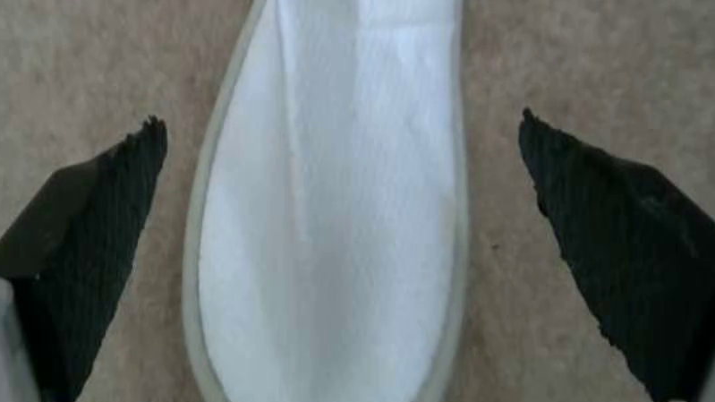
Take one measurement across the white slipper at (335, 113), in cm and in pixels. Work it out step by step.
Physical size ≈ 10.5 cm
Opposite edges: (217, 107), (462, 121)
Size in the image = √((462 − 217)² + (121 − 107)²) = 245 px
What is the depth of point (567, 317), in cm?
17.8
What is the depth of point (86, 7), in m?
0.21
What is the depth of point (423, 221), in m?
0.17
